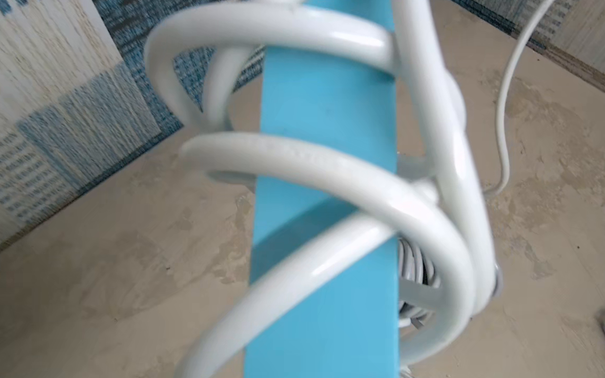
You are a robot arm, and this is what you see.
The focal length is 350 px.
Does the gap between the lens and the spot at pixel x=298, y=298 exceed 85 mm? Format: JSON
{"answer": false}
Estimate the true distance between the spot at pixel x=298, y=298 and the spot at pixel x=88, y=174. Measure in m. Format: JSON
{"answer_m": 0.475}
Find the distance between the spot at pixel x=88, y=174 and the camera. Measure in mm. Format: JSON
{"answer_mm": 455}
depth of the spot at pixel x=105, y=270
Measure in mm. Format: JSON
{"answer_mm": 401}
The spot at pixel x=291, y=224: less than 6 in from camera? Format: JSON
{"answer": true}
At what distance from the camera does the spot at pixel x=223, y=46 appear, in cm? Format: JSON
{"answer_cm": 7.3}
